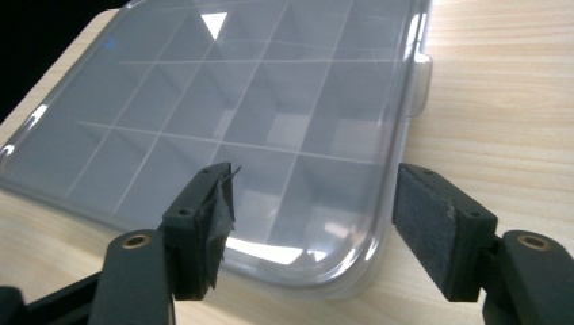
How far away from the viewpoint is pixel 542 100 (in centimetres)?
21.3

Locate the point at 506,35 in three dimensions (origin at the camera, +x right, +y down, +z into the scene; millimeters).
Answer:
(188, -108, 249)

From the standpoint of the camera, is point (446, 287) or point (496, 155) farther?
point (496, 155)

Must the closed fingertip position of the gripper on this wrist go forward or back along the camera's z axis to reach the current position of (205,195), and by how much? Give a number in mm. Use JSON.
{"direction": "back", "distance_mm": 34}

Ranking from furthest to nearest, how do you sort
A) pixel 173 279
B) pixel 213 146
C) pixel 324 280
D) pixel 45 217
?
pixel 45 217, pixel 213 146, pixel 324 280, pixel 173 279

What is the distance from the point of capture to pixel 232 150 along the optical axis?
0.212 m

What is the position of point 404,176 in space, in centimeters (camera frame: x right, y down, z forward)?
(3.7, 0.5, 9.3)

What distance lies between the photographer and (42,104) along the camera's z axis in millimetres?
261

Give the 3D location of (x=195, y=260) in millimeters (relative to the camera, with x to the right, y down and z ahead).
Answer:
(-22, 24, 71)

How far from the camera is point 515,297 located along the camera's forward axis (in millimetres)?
55

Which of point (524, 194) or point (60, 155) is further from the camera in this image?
point (60, 155)

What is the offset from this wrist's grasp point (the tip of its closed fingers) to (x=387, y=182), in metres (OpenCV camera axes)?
(0.039, 0.003, 0.026)

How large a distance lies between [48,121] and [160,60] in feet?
0.364

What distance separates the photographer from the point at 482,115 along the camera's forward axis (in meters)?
0.222

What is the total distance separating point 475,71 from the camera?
0.794ft

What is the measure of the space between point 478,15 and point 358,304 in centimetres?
27.2

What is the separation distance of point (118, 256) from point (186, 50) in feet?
0.850

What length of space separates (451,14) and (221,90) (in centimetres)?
22.9

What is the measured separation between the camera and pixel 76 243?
28.9 centimetres

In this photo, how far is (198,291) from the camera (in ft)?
0.239

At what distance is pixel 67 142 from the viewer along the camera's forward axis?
0.810ft

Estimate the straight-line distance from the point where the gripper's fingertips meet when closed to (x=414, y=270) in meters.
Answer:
0.123

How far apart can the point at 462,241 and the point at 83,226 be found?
340mm

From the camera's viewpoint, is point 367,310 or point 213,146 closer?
point 367,310

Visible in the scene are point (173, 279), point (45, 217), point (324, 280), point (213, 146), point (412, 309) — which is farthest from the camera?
point (45, 217)

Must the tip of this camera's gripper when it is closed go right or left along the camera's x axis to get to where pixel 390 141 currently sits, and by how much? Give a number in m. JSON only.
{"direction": "right", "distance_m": 0.043}

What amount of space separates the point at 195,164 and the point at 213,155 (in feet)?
0.061
